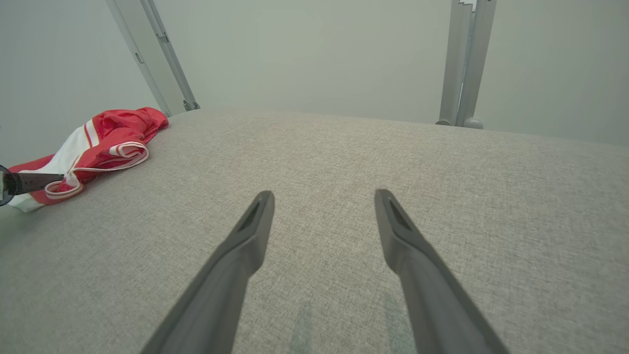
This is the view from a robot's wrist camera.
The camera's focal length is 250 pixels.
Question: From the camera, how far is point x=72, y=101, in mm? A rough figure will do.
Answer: approximately 715 millimetres

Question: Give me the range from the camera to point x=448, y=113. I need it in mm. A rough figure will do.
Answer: approximately 568 millimetres

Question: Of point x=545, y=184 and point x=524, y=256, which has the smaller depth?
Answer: point x=524, y=256

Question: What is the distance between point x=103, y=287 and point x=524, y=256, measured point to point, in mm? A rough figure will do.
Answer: approximately 284 millimetres

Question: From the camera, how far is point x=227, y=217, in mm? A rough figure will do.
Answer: approximately 214 millimetres

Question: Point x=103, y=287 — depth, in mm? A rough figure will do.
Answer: approximately 181 millimetres

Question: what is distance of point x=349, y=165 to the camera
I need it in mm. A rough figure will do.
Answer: approximately 247 millimetres

